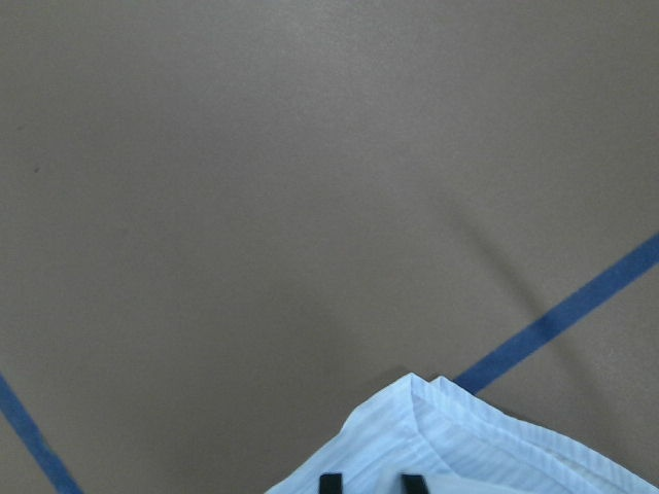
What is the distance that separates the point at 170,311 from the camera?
20.4 cm

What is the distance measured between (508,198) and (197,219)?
0.129 metres

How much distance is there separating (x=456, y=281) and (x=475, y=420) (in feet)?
0.180

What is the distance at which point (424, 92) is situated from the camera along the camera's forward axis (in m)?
0.195

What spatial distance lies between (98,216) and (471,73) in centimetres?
16.9

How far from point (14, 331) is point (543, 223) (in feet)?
0.755

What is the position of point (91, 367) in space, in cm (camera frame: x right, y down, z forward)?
(-10.4, 5.3, 20.6)

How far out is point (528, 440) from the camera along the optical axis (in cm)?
18.5

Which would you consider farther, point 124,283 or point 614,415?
point 124,283

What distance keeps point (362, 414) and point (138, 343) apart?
3.93 inches

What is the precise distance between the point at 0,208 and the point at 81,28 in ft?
0.292

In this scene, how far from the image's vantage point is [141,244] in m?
0.206

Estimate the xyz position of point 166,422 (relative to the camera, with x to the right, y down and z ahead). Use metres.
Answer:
(-0.070, 0.075, 0.202)

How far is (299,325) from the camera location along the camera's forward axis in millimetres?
198

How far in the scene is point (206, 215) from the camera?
20.4 centimetres

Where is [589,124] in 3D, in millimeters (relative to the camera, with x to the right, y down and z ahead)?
(102, -48, 187)

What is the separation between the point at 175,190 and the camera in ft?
0.675

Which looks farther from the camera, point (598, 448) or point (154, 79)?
point (154, 79)

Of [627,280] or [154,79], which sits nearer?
[627,280]

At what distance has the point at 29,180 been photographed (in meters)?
0.213

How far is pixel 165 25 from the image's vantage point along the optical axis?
0.685 feet
